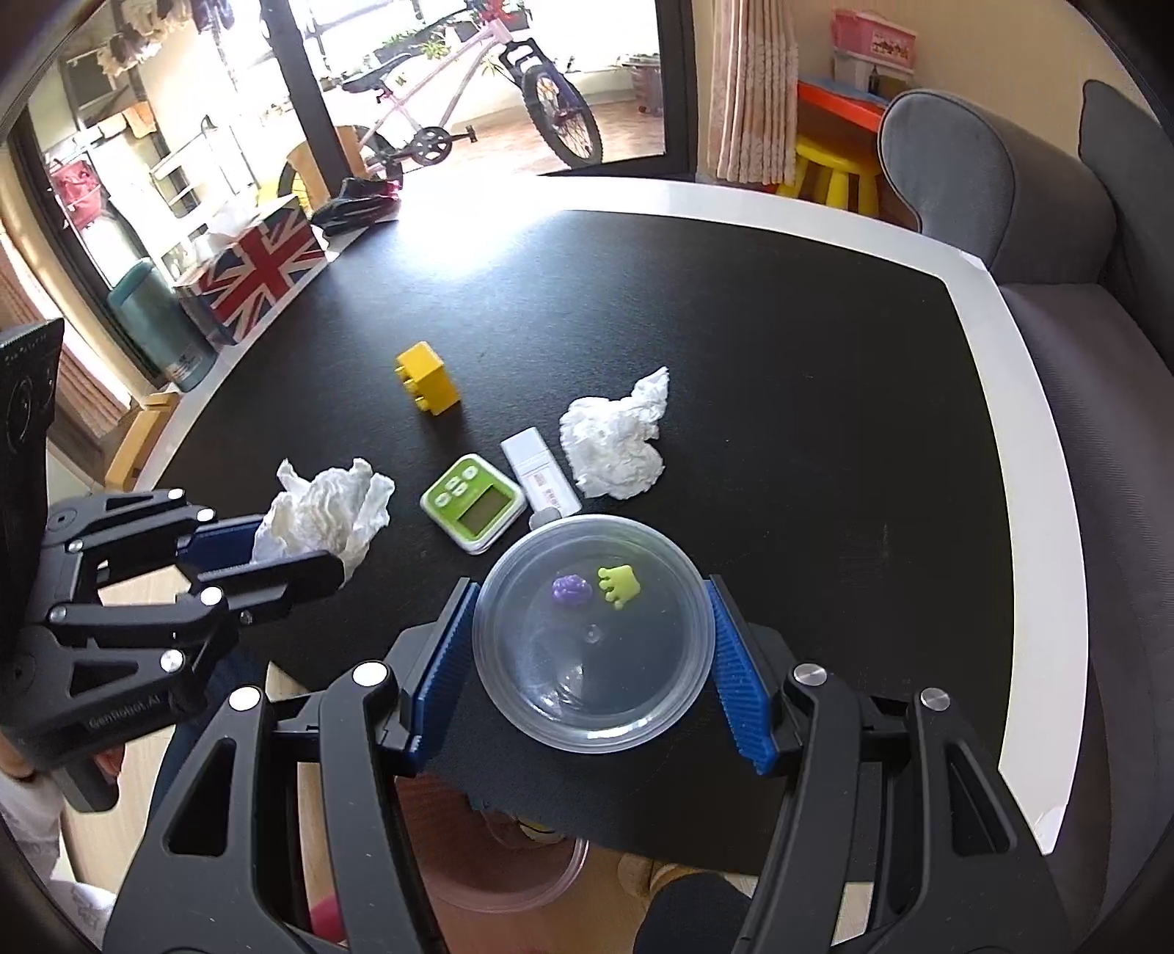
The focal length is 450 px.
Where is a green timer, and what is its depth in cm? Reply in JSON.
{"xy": [475, 501], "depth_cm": 21.8}
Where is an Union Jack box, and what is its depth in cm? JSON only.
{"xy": [271, 260], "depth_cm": 37.4}
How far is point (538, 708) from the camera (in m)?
0.102
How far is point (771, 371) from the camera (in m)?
0.249
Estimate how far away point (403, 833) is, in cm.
4.7
